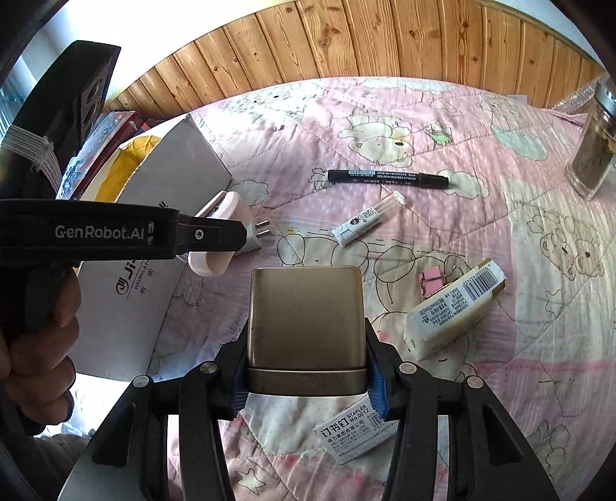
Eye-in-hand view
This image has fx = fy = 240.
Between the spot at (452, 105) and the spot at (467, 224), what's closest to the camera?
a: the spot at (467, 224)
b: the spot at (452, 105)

a: the spot at (467, 224)

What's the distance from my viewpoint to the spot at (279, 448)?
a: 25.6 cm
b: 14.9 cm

b: 14.9 cm

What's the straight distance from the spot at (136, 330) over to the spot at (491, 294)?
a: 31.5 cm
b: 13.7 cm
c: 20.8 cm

a: 31.5 cm

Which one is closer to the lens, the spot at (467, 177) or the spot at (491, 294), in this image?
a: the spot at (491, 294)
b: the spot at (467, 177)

a: the spot at (491, 294)

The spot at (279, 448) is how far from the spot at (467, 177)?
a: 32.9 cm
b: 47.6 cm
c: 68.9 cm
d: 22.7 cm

a: 32.9 cm

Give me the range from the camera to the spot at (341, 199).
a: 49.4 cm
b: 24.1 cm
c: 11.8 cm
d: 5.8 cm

b: 24.1 cm

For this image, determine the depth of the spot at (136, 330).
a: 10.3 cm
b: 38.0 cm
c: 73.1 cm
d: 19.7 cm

d: 19.7 cm

